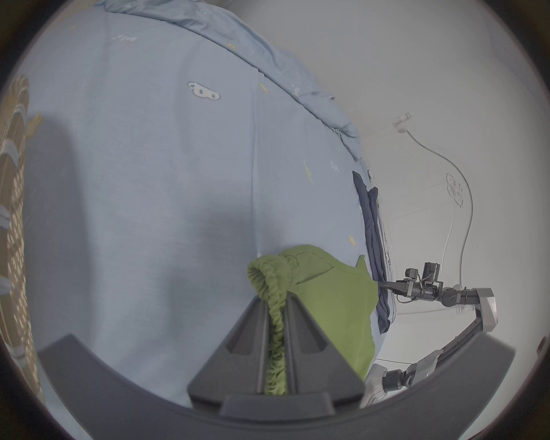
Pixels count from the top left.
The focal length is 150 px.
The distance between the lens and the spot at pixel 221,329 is 10.5 cm.
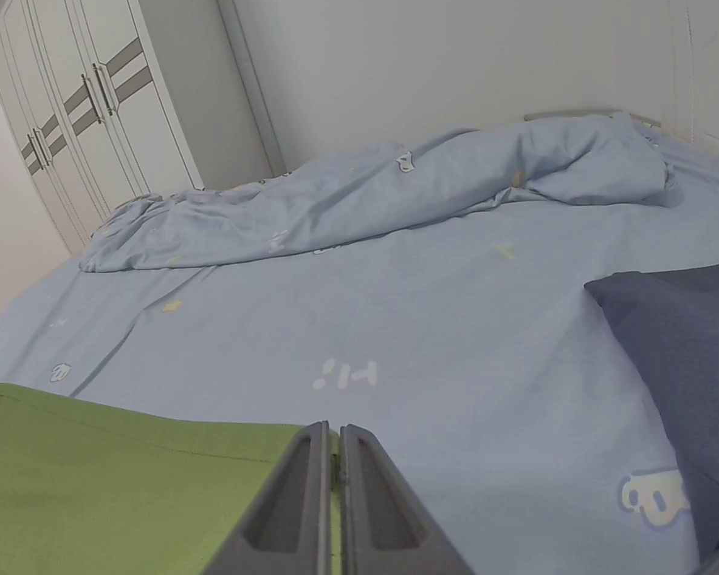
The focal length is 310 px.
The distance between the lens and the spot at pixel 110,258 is 63.0 cm.
